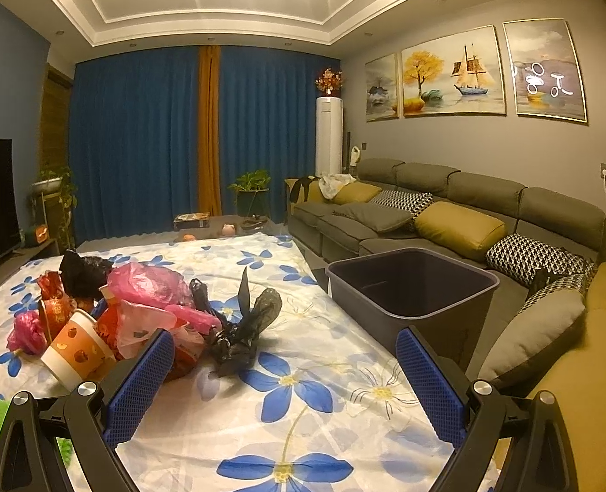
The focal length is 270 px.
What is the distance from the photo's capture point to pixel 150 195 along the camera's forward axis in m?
2.866

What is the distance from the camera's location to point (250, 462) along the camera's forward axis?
0.547 feet

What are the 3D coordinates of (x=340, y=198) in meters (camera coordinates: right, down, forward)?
(0.369, -0.459, 2.605)

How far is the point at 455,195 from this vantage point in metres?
1.737

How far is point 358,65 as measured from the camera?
2.889m

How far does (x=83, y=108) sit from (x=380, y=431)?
3840mm

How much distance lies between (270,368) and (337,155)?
10.789 feet

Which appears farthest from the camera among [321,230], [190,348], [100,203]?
[100,203]

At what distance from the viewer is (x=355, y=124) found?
10.552ft

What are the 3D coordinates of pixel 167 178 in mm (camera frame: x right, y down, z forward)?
(-1594, -818, 2898)

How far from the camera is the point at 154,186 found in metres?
2.854

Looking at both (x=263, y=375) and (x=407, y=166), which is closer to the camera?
(x=263, y=375)

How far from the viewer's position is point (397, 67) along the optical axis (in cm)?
228.2

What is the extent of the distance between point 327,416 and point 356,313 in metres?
0.174

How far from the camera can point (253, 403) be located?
9.23 inches

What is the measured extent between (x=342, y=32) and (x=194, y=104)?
195.5cm

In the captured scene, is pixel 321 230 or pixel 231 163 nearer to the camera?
pixel 321 230

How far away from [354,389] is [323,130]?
3370mm

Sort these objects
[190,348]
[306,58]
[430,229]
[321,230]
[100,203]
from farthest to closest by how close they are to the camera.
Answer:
[306,58] → [100,203] → [321,230] → [430,229] → [190,348]

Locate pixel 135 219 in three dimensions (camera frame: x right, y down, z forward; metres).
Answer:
(-2.029, -0.339, 2.858)

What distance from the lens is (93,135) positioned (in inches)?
92.35

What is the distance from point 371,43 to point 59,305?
3.602 metres

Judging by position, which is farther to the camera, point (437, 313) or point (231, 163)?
point (231, 163)
